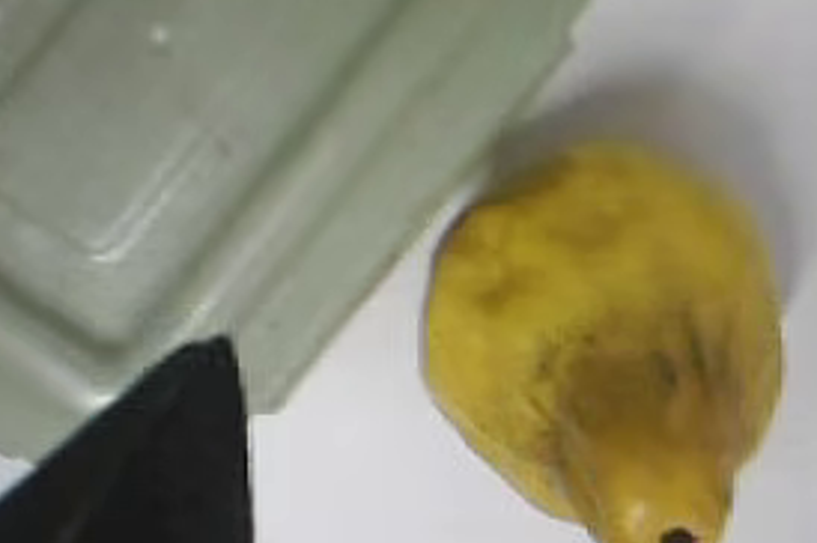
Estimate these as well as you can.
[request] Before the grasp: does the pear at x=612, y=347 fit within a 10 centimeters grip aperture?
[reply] yes
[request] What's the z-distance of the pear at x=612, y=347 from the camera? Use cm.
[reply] ~24.5 centimeters
